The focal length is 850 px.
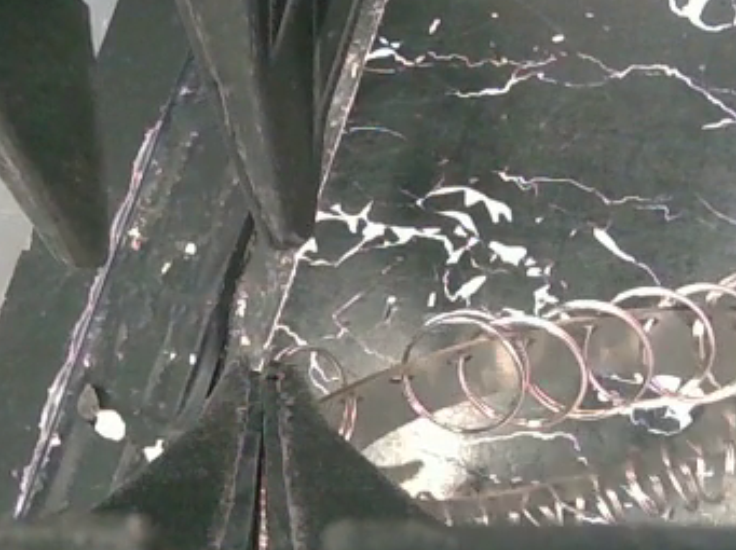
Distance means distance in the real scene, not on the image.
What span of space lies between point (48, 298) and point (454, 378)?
208 mm

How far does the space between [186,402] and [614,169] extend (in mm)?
208

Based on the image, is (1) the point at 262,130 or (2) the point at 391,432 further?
(2) the point at 391,432

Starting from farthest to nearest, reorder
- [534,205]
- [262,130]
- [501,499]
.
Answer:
[534,205] → [501,499] → [262,130]

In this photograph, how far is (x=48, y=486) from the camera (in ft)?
1.285

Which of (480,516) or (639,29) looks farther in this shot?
(639,29)

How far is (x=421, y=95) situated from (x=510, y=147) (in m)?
0.047

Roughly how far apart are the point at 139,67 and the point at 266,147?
11.96 inches

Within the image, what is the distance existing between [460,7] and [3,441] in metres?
0.299

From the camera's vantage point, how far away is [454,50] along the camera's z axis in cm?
37.5

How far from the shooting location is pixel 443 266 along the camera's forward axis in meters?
0.355

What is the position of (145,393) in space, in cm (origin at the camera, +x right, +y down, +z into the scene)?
(-10.4, 5.5, 38.8)

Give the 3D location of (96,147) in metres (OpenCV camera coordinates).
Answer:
(-0.062, -0.029, 0.186)

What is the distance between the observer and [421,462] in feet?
1.116

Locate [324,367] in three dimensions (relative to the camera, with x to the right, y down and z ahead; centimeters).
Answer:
(-1.9, 3.9, 36.0)

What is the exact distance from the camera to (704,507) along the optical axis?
0.308m

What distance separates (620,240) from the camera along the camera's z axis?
1.102ft

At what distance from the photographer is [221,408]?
11.4 centimetres

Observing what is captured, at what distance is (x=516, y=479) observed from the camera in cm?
32.8

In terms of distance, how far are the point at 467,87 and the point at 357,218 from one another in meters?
0.073

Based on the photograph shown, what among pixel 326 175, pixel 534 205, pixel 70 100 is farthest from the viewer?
pixel 326 175

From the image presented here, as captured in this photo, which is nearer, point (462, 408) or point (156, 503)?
point (156, 503)

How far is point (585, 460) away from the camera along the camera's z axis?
32.3cm
